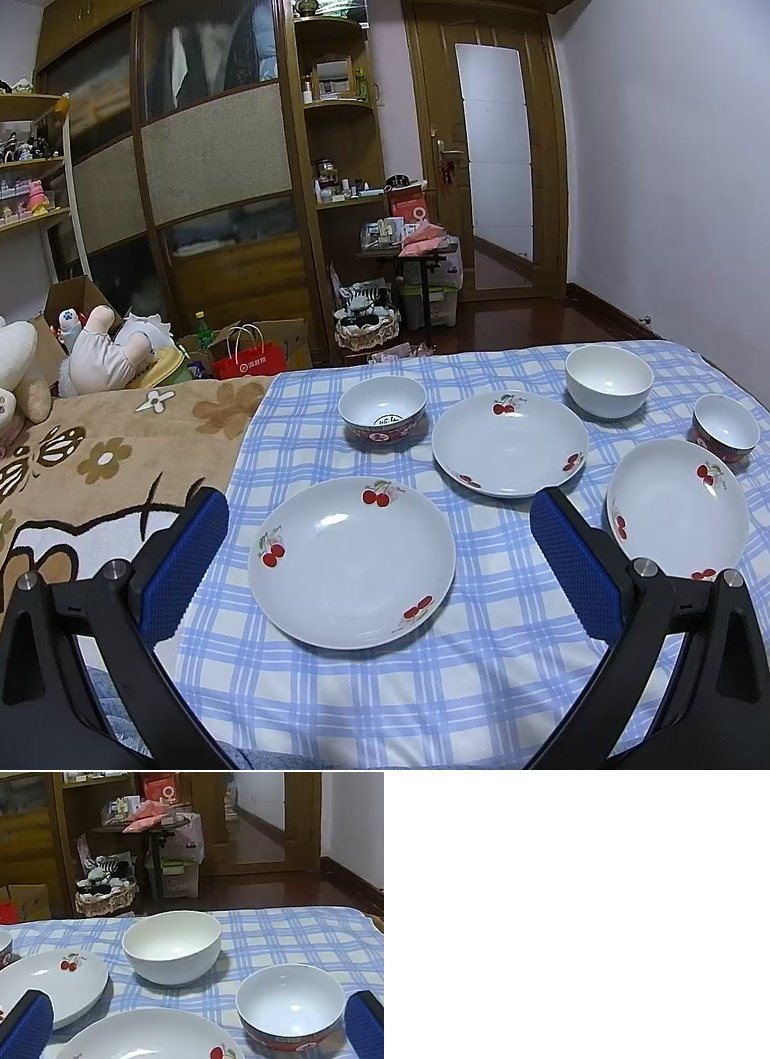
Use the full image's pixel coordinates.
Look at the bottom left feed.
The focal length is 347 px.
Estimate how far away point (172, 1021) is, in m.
0.34
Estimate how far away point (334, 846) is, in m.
2.16
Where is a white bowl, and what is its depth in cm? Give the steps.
Pixel: (171, 947)
Endpoints: (122, 949), (221, 949)
Size in the image = 221 − 122 = 99 px
Actual size ≈ 13.5 cm
Distance = focal length × actual size / size in the image = 347 × 13.5 / 99 = 47.3 cm
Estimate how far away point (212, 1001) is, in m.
0.41
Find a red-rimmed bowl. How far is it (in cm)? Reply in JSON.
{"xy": [290, 1013], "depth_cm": 36.2}
